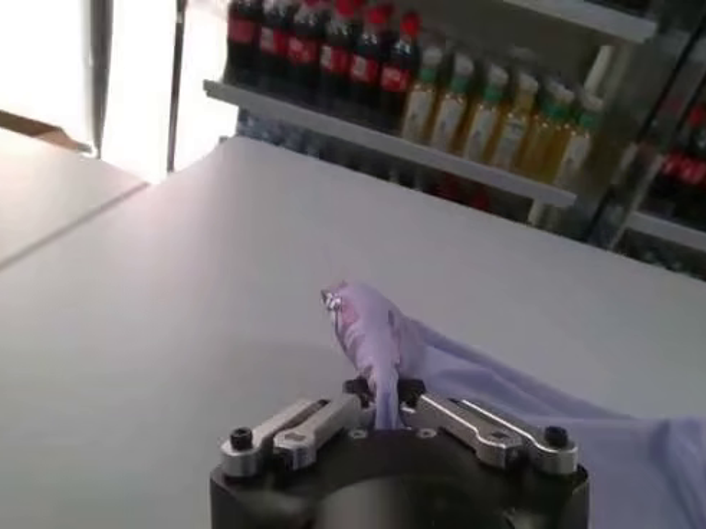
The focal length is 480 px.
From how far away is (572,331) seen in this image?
40.2cm

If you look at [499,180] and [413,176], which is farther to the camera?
[413,176]

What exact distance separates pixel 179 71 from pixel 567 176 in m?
0.885

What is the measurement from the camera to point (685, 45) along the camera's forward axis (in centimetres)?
85.2

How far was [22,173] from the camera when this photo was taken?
38.6cm

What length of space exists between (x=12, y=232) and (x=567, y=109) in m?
1.055

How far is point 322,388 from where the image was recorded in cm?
27.3

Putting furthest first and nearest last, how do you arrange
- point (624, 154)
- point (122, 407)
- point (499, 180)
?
point (499, 180)
point (624, 154)
point (122, 407)

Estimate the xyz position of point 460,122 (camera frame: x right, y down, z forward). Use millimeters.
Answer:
(244, -320, 1077)

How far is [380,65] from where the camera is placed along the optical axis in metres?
1.044

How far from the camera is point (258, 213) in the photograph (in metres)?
0.437

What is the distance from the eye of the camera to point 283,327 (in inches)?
12.27

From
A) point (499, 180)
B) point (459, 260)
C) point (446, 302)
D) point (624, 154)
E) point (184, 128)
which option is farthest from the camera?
point (184, 128)

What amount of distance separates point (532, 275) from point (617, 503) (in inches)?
10.01

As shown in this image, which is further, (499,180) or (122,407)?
(499,180)

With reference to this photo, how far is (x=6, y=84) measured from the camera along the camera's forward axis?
1867 millimetres

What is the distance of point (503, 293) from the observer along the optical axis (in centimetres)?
42.8

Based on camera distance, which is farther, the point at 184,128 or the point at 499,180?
the point at 184,128

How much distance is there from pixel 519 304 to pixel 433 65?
2.521ft

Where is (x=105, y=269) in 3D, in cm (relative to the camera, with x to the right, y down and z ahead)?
(-16.4, 0.3, 31.3)

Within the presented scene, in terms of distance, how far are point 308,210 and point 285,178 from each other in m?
0.071

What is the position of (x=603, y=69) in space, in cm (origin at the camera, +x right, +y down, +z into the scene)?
(63.2, -49.1, 119.6)

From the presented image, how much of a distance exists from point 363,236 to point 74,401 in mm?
283
